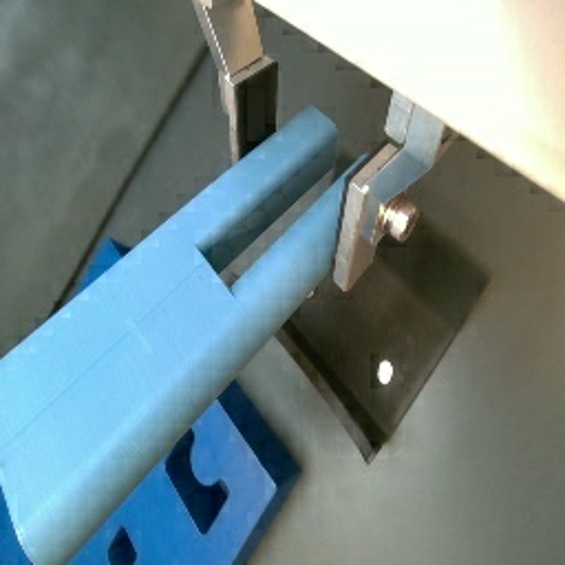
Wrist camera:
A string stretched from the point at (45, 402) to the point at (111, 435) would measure 2.3 cm.
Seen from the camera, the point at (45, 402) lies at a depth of 10.6 cm.
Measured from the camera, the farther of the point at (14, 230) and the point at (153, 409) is the point at (14, 230).
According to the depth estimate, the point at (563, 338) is 21.4 cm from the camera.
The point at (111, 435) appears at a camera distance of 10.3 cm.
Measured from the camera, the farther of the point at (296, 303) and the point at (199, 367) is the point at (296, 303).
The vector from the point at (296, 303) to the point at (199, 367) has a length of 4.4 cm.
